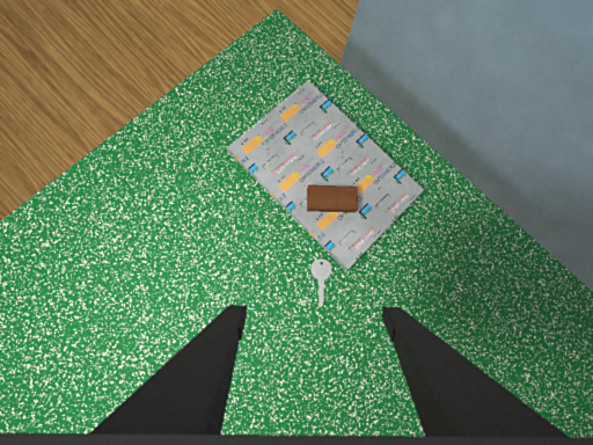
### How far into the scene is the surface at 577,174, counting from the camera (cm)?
Approx. 59.8 cm.

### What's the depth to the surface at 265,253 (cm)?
Approx. 38.8 cm.

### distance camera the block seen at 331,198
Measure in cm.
Approx. 37.8 cm.

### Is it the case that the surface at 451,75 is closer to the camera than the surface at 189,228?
No.

